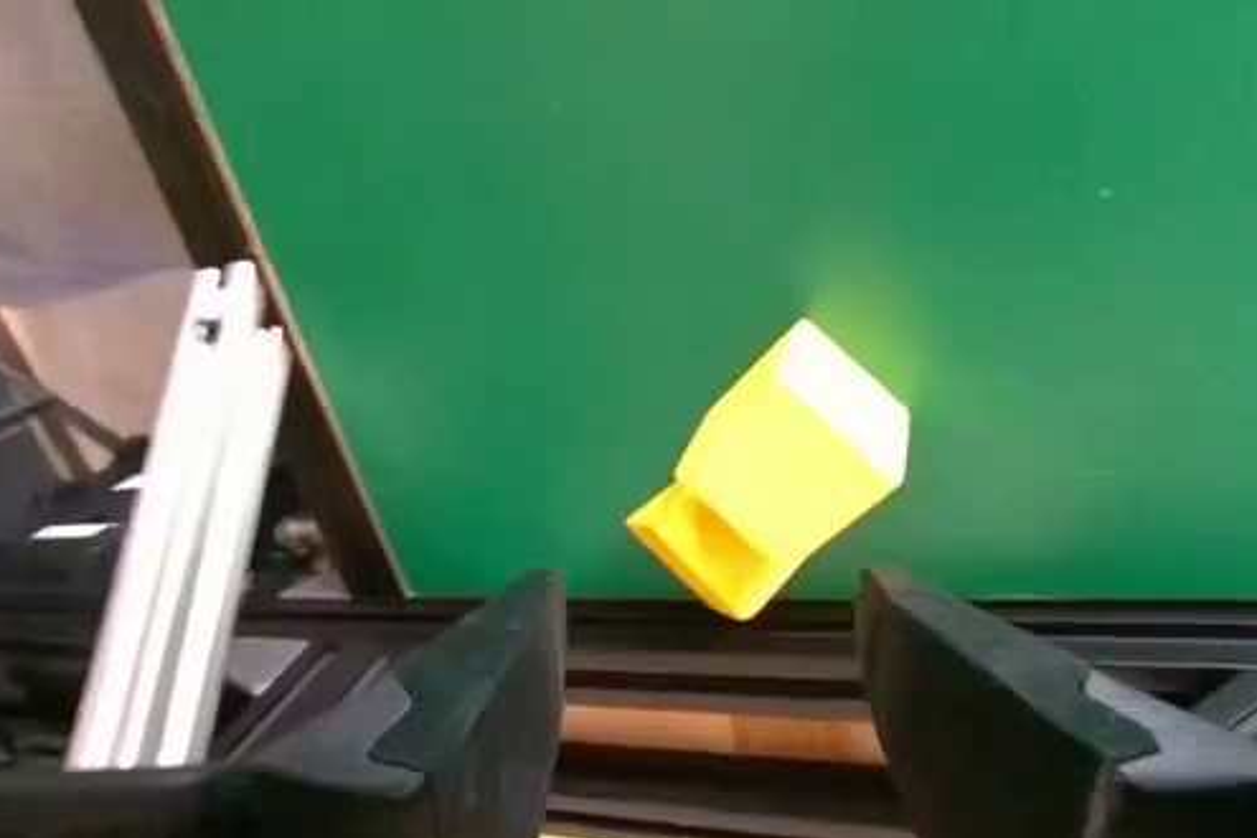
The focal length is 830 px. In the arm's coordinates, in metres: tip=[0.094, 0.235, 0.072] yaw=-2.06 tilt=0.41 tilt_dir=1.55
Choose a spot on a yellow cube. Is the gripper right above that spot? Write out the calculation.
Yellow cube: at (793, 458)
Spot straight below the gripper: (805, 434)
Error right in the picture ≈ -0.002 m
Error up in the picture ≈ -0.005 m
Picture right, in the arm's axes = (cos(yaw), sin(yaw)) = (cos(-2.06), sin(-2.06)) = (-0.470, -0.883)
Picture up, in the arm's axes = (-sin(yaw), cos(yaw)) = (0.883, -0.470)
Move = error right × picture right + error up × picture up = -0.002 × (-0.470, -0.883) + (-0.005) × (0.883, -0.470) = (-0.003, 0.004) m
Goal = tip + move = (0.094, 0.235) + (-0.003, 0.004) = (0.091, 0.239) m
Length of the move = √((-0.003)² + 0.004²) = 0.005 m
Lined up (within 0.02 m)? 0.005 < 0.02, so yes
